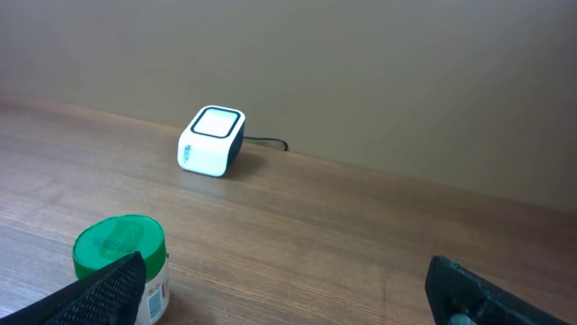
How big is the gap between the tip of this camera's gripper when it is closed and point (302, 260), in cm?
27.8

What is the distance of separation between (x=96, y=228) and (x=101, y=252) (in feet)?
0.097

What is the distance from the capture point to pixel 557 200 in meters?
0.573

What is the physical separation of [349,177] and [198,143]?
0.956 feet

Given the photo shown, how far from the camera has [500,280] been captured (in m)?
0.376

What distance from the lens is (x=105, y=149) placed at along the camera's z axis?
0.540 metres

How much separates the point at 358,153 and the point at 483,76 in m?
0.260

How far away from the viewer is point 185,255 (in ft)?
1.111

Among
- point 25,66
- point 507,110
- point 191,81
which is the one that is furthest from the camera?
point 25,66

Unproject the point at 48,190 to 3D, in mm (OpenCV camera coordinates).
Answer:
(-334, 41, 408)

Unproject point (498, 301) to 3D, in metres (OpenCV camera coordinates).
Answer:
(0.048, 0.031, 0.065)

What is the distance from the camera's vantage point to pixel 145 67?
2.110 feet

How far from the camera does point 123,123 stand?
0.660 m

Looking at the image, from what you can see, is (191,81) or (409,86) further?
(191,81)

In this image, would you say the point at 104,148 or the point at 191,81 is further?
the point at 191,81

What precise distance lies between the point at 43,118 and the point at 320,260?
0.660 m

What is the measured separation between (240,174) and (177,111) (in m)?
0.262

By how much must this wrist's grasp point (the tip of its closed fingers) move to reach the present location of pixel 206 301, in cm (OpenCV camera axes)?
(-7.8, 10.4, 19.3)

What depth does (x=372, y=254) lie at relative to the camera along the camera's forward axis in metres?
0.387

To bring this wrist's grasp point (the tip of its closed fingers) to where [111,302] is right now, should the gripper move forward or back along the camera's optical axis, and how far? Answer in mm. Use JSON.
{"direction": "back", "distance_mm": 18}

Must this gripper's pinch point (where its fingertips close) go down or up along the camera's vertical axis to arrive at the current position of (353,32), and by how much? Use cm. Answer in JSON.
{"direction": "up", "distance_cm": 26.9}

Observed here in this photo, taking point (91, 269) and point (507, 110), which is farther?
point (507, 110)

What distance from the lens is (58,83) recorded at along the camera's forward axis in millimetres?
709

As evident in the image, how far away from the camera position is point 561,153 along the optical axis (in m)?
0.536

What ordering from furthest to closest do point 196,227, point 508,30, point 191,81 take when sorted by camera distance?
point 191,81
point 508,30
point 196,227

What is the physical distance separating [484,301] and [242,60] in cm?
59.1

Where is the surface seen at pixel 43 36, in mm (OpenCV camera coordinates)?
(-555, -287, 665)
